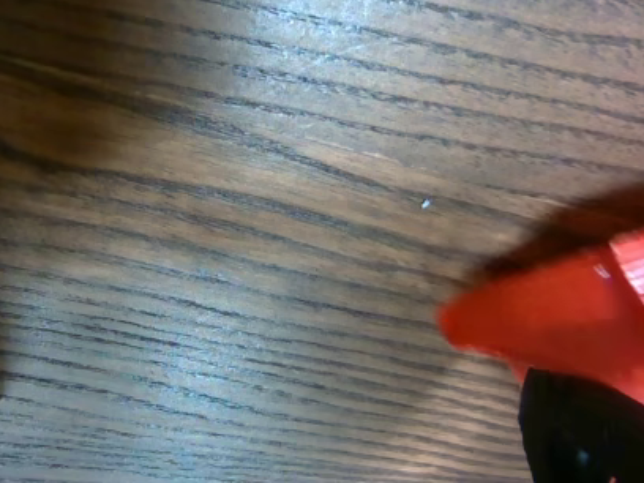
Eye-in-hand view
Prompt: How far must the end effector travel sideways and vertically to aim directly at the slim red packet, in cm?
Response: I'd say 7.8 cm right and 0.6 cm up.

Prompt: Given the gripper's current pointing direction, how far ahead of the fingertips is the slim red packet, in cm?
Response: 1.2 cm in the pointing direction.

